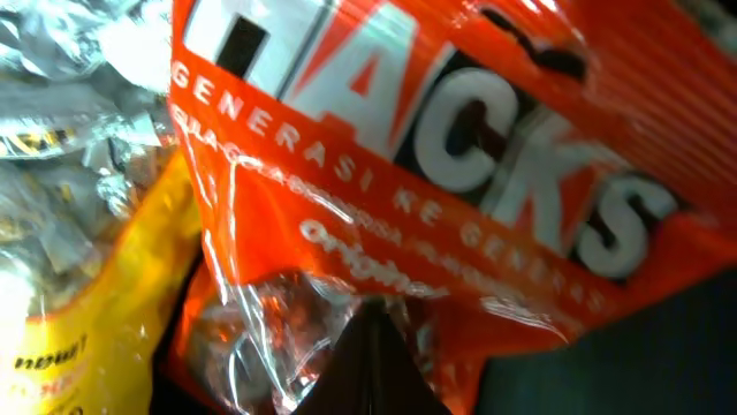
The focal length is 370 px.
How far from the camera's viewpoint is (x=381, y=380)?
0.064 metres

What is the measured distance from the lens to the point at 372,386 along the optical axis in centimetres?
6.3

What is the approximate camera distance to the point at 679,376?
0.139 metres

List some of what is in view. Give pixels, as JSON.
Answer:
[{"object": "bag", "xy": [461, 151]}]

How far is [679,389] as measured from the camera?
5.53 inches

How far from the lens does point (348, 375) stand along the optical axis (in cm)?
6.6

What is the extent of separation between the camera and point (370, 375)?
66mm
